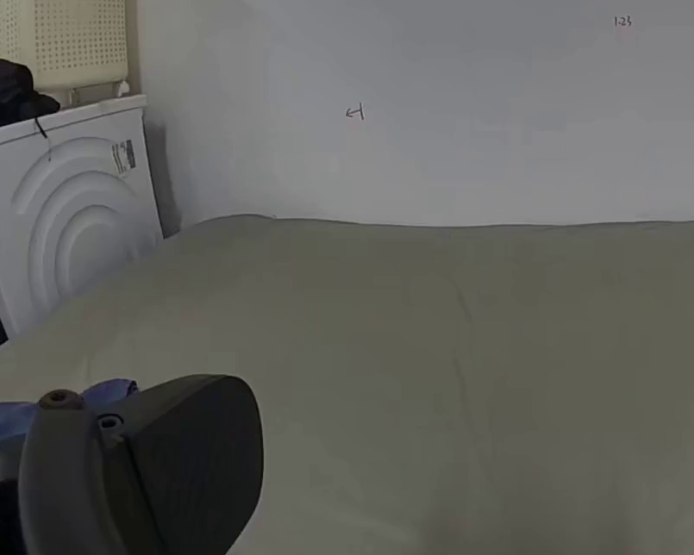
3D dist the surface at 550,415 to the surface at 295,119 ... 96.9 centimeters
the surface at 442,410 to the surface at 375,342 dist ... 17.9 centimeters
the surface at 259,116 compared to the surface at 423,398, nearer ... the surface at 423,398
